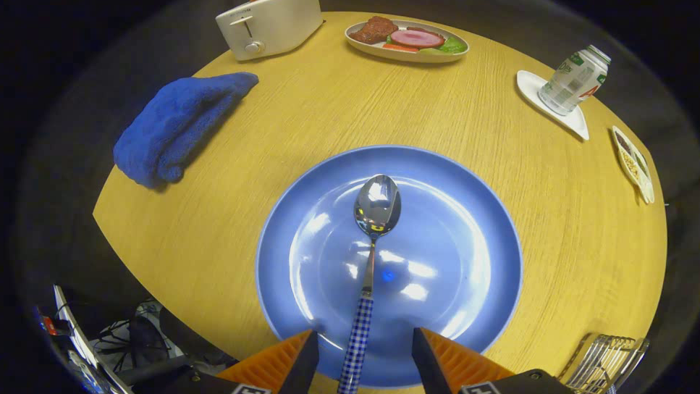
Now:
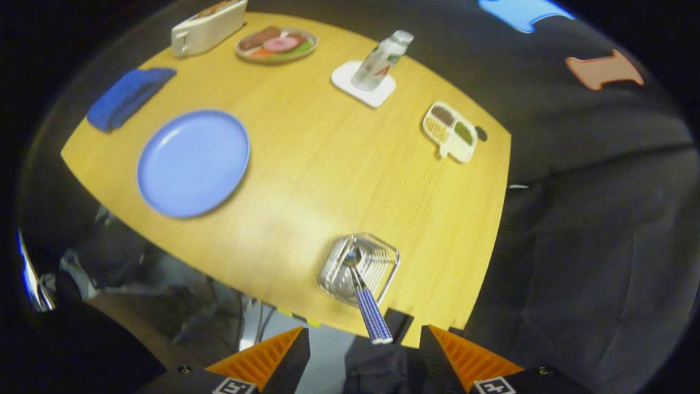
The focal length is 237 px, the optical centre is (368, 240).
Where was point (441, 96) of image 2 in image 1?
[603, 118]
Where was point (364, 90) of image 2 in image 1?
[563, 114]
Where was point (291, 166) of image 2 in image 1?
[548, 248]
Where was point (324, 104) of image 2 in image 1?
[541, 135]
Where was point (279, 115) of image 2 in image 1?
[499, 152]
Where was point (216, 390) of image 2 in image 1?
on the gripper
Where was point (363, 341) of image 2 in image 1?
hidden
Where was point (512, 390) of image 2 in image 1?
on the gripper
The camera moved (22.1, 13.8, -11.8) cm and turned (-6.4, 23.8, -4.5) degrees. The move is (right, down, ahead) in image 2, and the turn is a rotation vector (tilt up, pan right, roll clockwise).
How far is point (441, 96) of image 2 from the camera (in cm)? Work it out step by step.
Match in image 1: (603, 118)
Lens distortion: too large to triangulate
Depth by eye ≈ 51.2 cm
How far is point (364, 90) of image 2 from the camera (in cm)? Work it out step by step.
Match in image 1: (563, 114)
Lens distortion: too large to triangulate
Depth by eye ≈ 41.4 cm
